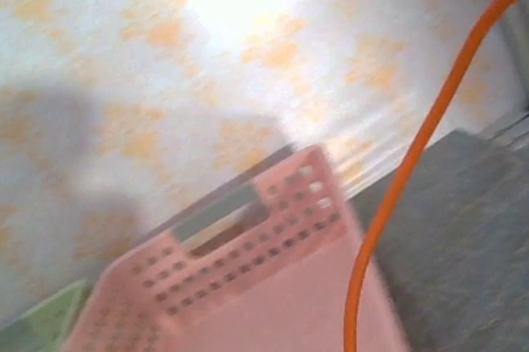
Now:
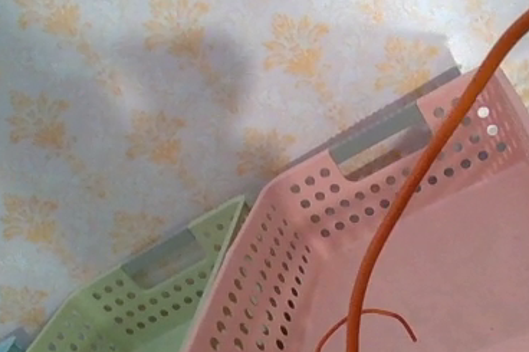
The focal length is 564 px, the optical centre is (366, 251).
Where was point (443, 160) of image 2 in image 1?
[282, 232]
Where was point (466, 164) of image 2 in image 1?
[303, 235]
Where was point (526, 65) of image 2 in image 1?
[353, 141]
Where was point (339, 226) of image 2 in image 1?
[186, 302]
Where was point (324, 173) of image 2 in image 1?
[168, 251]
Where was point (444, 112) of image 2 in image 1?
[279, 189]
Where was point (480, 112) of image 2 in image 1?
[313, 186]
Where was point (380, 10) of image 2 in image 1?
[212, 96]
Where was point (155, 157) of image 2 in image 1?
out of view
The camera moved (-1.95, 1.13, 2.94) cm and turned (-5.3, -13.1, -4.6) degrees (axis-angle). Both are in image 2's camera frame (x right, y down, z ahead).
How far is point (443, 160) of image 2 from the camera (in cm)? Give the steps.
Match in image 1: (282, 232)
Lens distortion: small
Without the rotation = (282, 232) rotated by (5.3, 13.1, 4.6) degrees = (415, 178)
Disparity in x = 415 − 443 = -28 px
Pixels from centre = 415 − 366 = 49 px
Depth = (focal length × move right − pixels from centre × move ahead) ÷ disparity = (564 × (-1.95) − 49 × 2.94) ÷ (-28) = (-1099.8 − 144.06) ÷ (-28) = -1243.86 ÷ (-28) = 44.4 cm
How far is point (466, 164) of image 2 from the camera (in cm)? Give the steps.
Match in image 1: (303, 235)
Lens distortion: small
Without the rotation = (303, 235) rotated by (5.3, 13.1, 4.6) degrees = (436, 182)
Disparity in x = 436 − 466 = -30 px
Pixels from centre = 436 − 366 = 70 px
Depth = (focal length × move right − pixels from centre × move ahead) ÷ disparity = (564 × (-1.95) − 70 × 2.94) ÷ (-30) = (-1099.8 − 205.8) ÷ (-30) = -1305.6 ÷ (-30) = 43.5 cm
